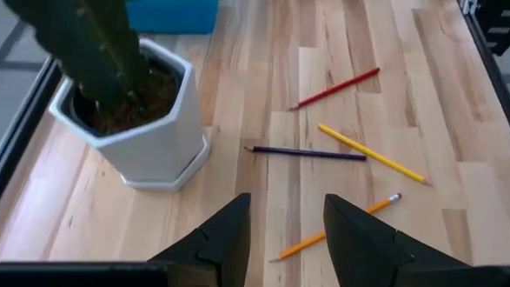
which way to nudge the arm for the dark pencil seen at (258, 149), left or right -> Left.
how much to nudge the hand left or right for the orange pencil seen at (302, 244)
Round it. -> Right by 3 cm.
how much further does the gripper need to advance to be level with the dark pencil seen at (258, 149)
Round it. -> About 29 cm.
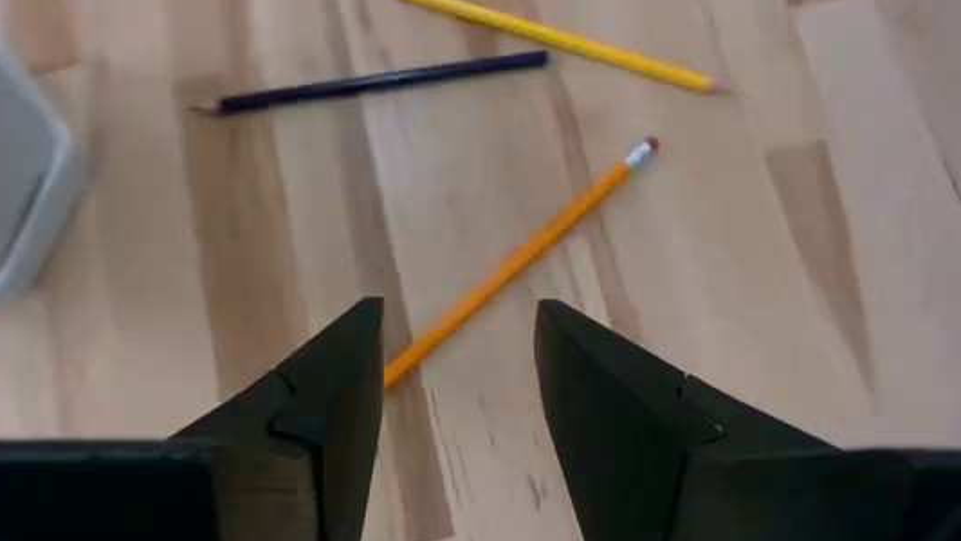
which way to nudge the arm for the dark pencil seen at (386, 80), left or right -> Left.
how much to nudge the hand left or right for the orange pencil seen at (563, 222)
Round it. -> Right by 6 cm.
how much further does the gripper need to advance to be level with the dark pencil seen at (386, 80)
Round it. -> About 20 cm.
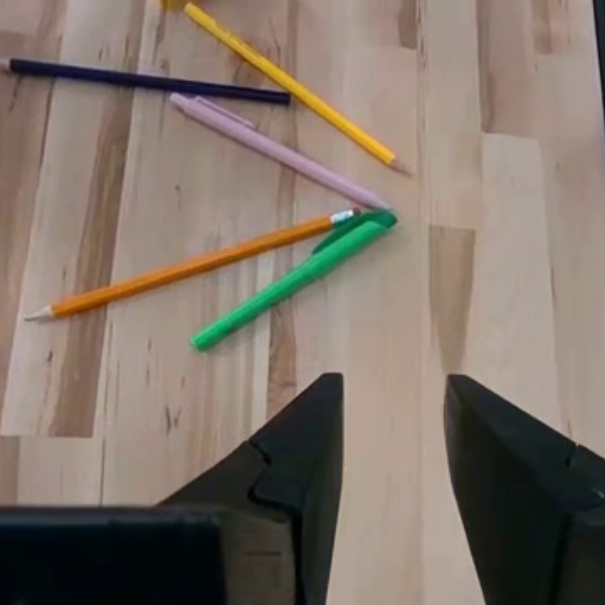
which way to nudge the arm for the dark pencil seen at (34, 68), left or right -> Left.
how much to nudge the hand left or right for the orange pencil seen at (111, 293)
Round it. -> Left by 14 cm.
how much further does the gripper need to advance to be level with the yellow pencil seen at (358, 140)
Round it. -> About 26 cm.
